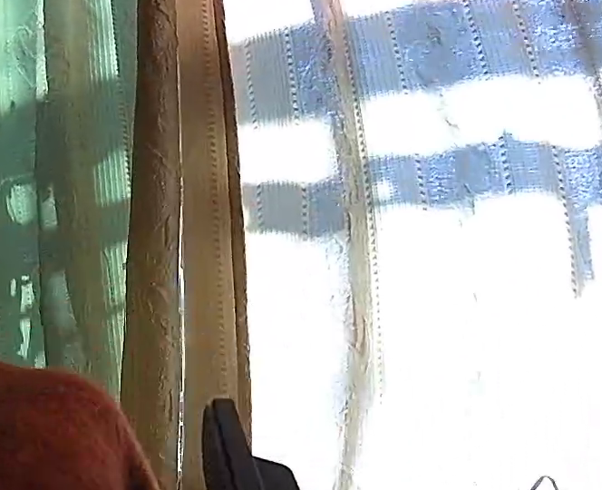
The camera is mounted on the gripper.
| point x=275, y=184 range from camera (centimeters) | 61 |
| point x=366, y=161 depth (centimeters) | 60 |
| d(point x=194, y=433, point x=457, y=15) (centimeters) | 56 |
| point x=194, y=433 distance from lens (centimeters) | 61 |
| lens-to-point x=393, y=47 distance (centimeters) | 59 |
